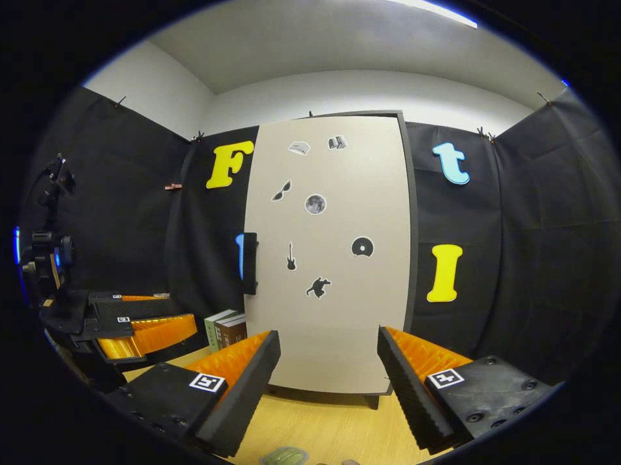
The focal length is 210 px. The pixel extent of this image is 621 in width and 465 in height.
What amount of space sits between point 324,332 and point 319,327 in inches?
0.61

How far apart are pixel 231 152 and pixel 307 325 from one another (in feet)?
3.39

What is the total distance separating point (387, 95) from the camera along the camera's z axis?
957 millimetres

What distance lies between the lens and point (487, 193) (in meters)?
0.74

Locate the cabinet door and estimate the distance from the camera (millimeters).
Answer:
(329, 258), 395 millimeters

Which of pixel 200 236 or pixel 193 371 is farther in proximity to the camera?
pixel 200 236

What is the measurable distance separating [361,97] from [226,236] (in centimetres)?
119.2

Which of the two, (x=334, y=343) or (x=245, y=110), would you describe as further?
(x=245, y=110)

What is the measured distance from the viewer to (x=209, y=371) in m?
0.08

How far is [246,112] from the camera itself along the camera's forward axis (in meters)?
1.18

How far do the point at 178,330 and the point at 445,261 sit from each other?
0.95 m

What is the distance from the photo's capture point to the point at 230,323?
0.57 metres

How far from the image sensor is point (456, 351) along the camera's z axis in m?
0.69

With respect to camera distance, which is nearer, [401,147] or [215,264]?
[401,147]

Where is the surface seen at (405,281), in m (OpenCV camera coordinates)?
(0.183, 0.109, 0.363)

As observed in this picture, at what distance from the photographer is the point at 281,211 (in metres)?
0.42

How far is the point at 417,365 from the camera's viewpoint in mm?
79

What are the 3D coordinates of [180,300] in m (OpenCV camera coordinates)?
(-0.750, 0.430, 0.957)
